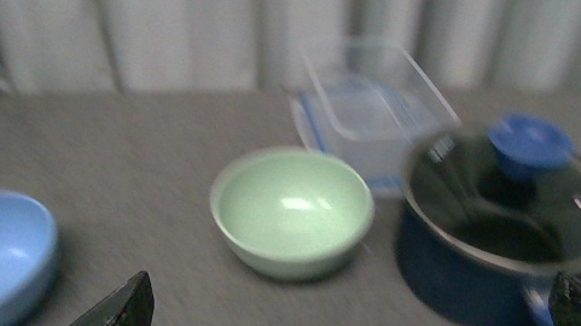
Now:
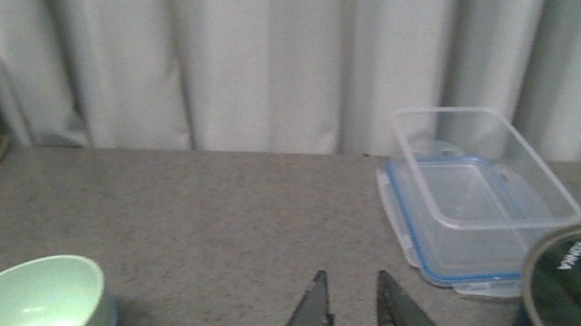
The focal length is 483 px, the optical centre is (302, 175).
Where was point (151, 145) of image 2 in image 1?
[75, 87]
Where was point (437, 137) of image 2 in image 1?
[348, 70]
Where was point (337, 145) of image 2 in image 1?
[257, 82]
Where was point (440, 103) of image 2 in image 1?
[346, 36]
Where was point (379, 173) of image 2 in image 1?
[295, 103]
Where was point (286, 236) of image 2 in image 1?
[211, 160]
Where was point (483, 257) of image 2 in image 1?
[381, 164]
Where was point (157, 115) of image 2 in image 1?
[79, 56]
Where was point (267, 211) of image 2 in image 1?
[192, 141]
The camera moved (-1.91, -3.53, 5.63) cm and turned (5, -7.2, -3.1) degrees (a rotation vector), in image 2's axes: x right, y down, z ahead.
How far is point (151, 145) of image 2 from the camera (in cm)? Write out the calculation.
Match in image 1: (75, 87)
Lens distortion: small
Without the rotation = (75, 87) rotated by (-5, 7.2, 3.1) degrees = (151, 123)
Parallax in y = 123 - 145 = -22 px
Pixels from centre = 123 - 175 = -52 px
Depth = (focal length * move down - pixels from centre * move ahead) / parallax = (483 * (-3.53) - (-52) * 5.63) / (-22) = (-1704.99 - (-292.76)) / (-22) = -1412.23 / (-22) = 64.2 cm
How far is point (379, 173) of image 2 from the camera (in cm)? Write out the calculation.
Match in image 1: (295, 103)
Lens distortion: small
Without the rotation = (295, 103) rotated by (-5, 7.2, 3.1) degrees = (358, 147)
Parallax in y = 147 - 173 = -26 px
Pixels from centre = 147 - 175 = -28 px
Depth = (focal length * move down - pixels from centre * move ahead) / parallax = (483 * (-3.53) - (-28) * 5.63) / (-26) = (-1704.99 - (-157.64)) / (-26) = -1547.35 / (-26) = 59.5 cm
